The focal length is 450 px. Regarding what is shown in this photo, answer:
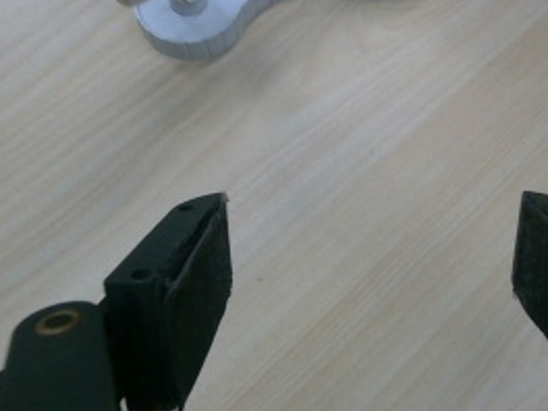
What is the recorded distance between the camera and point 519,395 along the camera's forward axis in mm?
201

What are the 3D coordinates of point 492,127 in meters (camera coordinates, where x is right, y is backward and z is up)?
(0.121, -0.234, 0.043)

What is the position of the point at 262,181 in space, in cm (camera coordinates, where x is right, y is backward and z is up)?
(-0.5, -23.5, 1.2)

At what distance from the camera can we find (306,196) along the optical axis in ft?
0.761

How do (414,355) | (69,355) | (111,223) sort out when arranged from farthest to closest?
(111,223) → (414,355) → (69,355)

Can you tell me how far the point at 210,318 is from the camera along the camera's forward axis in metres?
0.089

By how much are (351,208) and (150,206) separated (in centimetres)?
10.1

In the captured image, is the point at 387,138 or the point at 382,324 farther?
the point at 387,138

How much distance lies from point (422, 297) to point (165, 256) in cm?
17.0

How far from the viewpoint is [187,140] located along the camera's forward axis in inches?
9.61

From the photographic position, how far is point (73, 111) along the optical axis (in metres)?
0.253

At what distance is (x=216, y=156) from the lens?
241mm

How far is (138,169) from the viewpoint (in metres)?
0.242

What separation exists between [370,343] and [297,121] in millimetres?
120

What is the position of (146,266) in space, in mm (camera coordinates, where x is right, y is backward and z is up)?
(-19, -74, -9)

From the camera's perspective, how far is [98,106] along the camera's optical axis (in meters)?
0.253

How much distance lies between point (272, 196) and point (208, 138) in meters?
0.047

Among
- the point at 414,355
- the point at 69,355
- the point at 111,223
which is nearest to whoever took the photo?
the point at 69,355

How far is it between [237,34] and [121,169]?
0.096 metres

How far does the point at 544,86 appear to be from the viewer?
0.238m

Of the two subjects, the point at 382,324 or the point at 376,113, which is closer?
the point at 382,324

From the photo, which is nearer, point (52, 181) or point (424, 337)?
point (424, 337)

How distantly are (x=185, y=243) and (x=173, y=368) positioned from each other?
2.1cm
